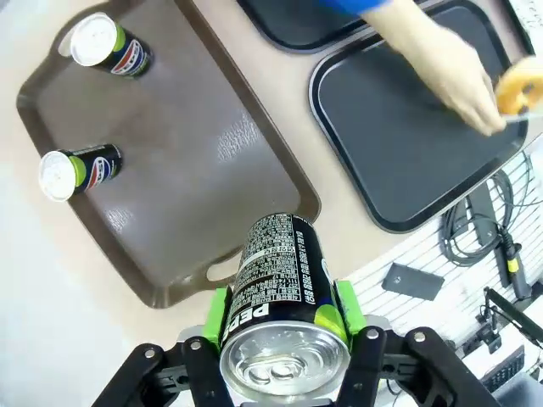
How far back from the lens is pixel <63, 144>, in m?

0.354 metres.

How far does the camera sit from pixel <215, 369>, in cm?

9.1 centimetres.

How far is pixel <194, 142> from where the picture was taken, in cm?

36.8 centimetres.

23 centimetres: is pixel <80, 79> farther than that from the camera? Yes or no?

Yes.

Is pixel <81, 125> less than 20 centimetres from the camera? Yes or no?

No.

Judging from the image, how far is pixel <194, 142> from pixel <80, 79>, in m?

0.190 metres.

